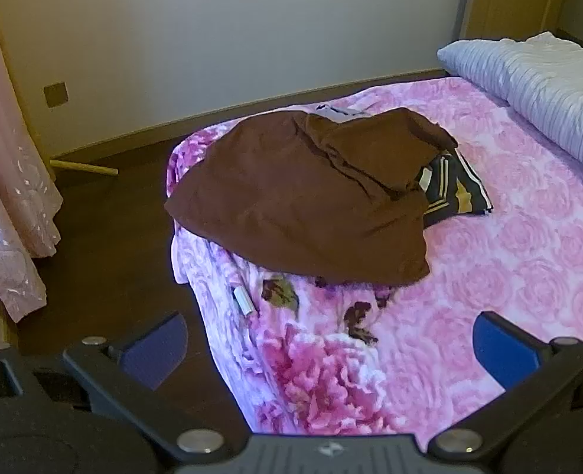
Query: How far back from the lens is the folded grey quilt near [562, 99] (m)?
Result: 0.868 m
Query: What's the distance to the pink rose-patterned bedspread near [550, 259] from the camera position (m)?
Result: 0.710 m
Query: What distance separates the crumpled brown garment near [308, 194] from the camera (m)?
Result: 0.711 m
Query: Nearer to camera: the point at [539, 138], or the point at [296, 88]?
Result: the point at [539, 138]
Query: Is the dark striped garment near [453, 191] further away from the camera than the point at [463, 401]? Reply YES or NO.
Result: YES
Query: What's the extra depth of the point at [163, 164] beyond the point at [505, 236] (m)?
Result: 0.903 m
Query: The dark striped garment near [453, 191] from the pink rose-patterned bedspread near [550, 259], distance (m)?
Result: 0.225 m
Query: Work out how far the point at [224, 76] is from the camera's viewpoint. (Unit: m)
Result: 1.687 m
